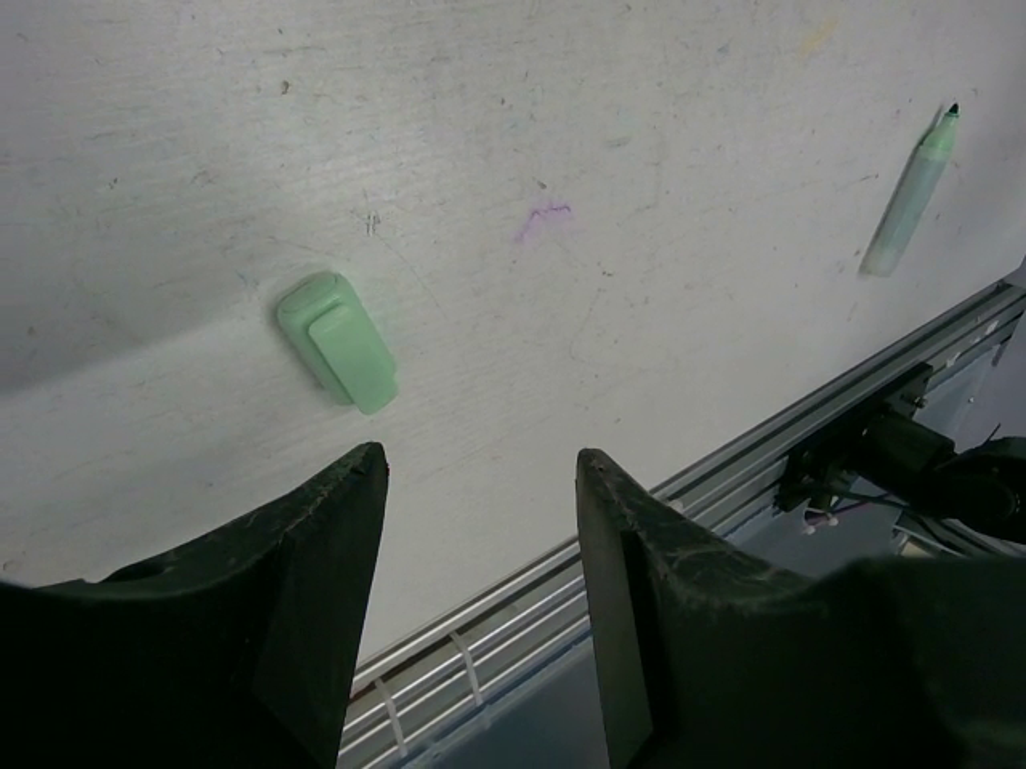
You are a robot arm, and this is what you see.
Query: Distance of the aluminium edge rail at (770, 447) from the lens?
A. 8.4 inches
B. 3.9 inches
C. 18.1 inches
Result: C.
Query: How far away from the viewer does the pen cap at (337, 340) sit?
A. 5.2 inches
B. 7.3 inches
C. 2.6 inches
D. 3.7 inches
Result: B.
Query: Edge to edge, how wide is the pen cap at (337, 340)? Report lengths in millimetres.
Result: 23 millimetres
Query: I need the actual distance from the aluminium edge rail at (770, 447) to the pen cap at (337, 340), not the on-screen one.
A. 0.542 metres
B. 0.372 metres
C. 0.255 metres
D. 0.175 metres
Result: B.
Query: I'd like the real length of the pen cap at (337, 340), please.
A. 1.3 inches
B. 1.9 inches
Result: B.
